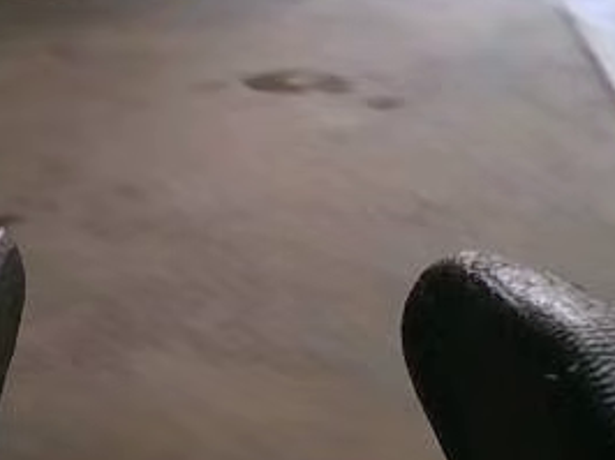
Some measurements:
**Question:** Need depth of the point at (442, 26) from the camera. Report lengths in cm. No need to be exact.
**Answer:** It's about 38 centimetres away.

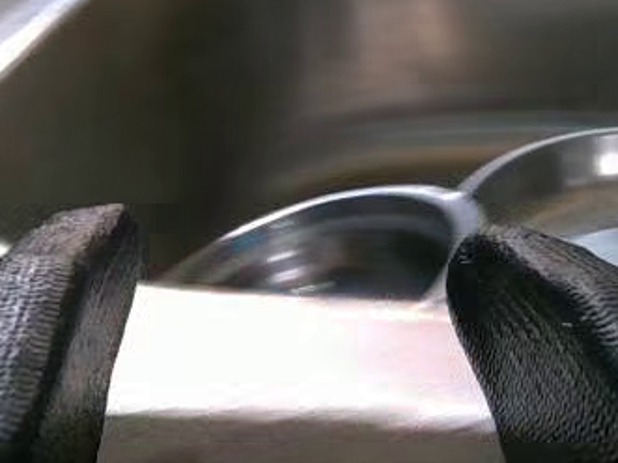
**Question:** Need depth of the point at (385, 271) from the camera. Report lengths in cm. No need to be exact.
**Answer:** It's about 35 centimetres away.

